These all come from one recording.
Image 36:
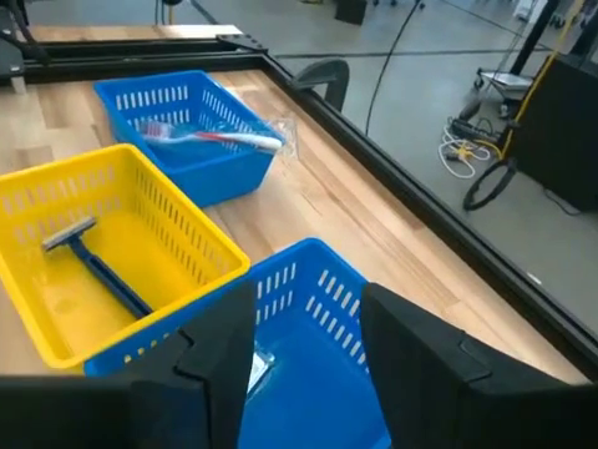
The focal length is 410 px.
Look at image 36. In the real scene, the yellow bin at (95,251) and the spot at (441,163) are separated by 217 centimeters, point to point.
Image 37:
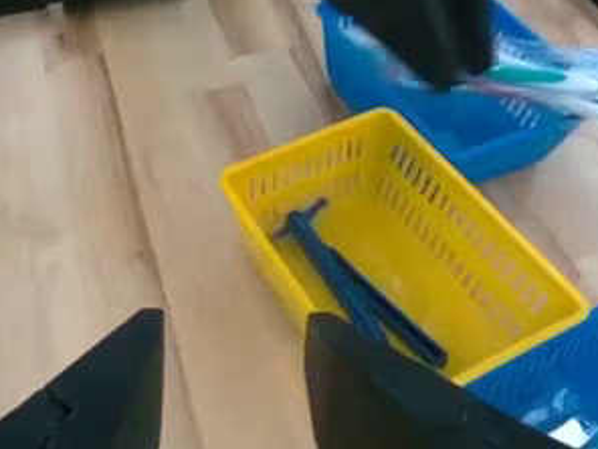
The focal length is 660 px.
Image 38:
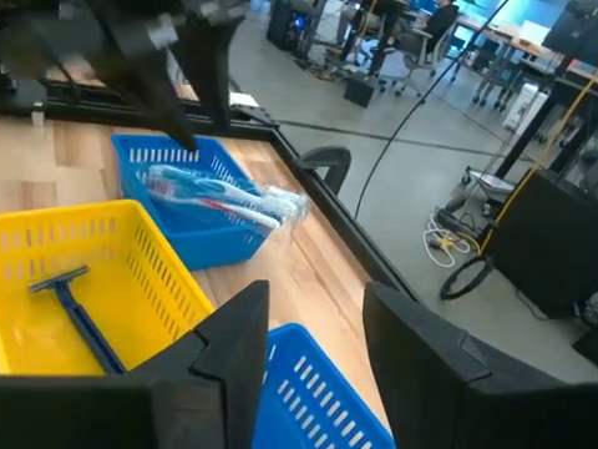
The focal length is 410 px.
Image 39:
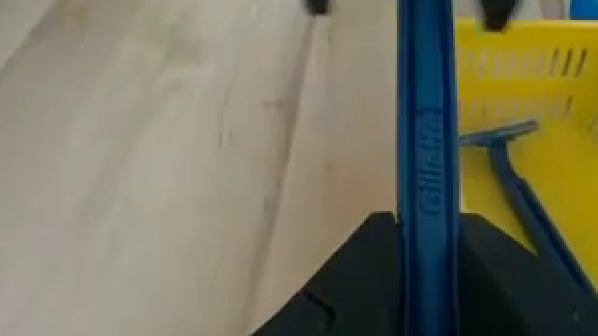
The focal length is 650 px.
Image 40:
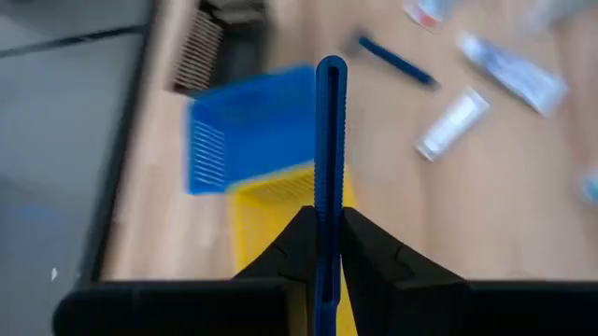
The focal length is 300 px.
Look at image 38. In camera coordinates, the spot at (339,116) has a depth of 360 centimeters.
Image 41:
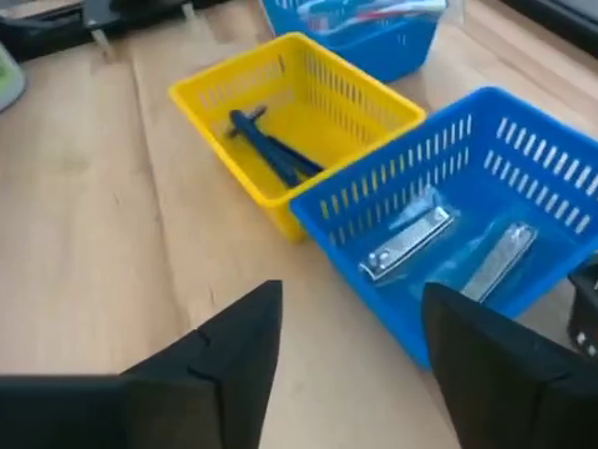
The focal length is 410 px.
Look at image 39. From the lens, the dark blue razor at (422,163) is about 10 centimeters away.
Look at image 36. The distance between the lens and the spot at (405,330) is 8 centimeters.
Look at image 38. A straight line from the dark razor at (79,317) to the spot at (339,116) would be 352 centimeters long.
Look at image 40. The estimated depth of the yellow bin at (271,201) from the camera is 32 centimeters.
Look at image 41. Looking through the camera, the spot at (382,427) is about 19 centimeters away.
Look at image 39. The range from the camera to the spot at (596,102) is 29 centimeters.
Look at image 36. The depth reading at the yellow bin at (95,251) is 29 centimeters.
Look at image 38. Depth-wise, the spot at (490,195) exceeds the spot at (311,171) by 233 centimeters.
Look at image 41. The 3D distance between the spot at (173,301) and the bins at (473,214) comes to 20 centimeters.
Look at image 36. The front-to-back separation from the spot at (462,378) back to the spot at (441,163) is 216 centimeters.
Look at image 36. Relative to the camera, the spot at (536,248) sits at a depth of 180 centimeters.
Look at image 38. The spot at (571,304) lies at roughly 205 centimeters from the camera.
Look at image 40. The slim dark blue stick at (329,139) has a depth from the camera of 9 centimeters.
